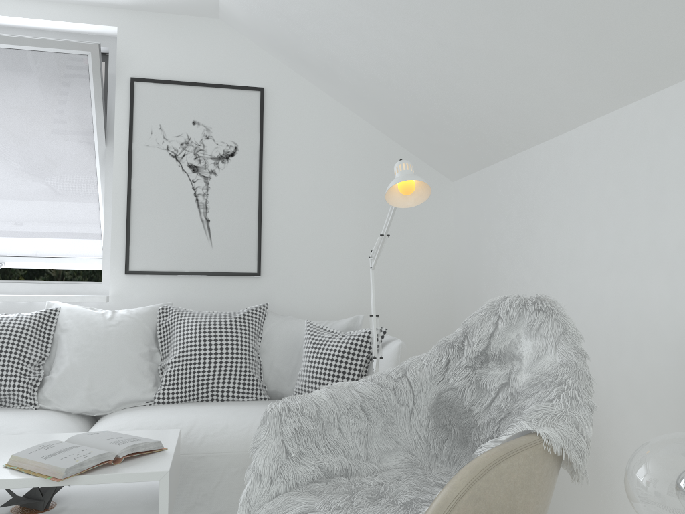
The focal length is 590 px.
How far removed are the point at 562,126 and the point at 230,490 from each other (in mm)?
1916

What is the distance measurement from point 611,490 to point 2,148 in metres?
3.37

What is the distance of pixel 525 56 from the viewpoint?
2128mm

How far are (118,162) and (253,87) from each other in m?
0.85

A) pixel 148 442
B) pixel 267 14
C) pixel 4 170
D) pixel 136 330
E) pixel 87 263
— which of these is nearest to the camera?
pixel 148 442

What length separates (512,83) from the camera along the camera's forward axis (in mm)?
2321

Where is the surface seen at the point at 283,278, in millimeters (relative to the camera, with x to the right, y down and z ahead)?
(-335, 119, 3356)

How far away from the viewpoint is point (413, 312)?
3.50 meters

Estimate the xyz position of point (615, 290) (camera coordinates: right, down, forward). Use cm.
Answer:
(96, 12, 210)

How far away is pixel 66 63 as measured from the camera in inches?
123

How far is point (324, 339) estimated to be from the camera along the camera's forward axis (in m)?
2.61

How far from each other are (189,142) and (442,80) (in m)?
1.46

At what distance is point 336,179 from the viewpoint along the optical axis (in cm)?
345

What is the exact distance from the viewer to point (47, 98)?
3.18 meters

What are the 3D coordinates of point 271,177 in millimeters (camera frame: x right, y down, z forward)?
(-405, -454, 3370)

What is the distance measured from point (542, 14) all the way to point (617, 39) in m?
0.24

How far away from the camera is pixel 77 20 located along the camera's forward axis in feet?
10.5

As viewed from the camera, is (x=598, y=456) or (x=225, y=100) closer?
(x=598, y=456)

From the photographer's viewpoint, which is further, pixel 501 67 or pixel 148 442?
pixel 501 67

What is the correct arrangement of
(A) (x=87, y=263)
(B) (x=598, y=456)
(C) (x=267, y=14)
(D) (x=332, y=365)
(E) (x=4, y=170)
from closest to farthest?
1. (B) (x=598, y=456)
2. (D) (x=332, y=365)
3. (C) (x=267, y=14)
4. (E) (x=4, y=170)
5. (A) (x=87, y=263)

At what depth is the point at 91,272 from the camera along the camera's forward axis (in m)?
7.26

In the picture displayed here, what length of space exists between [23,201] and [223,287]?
4.21 feet

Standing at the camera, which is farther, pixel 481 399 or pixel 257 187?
pixel 257 187
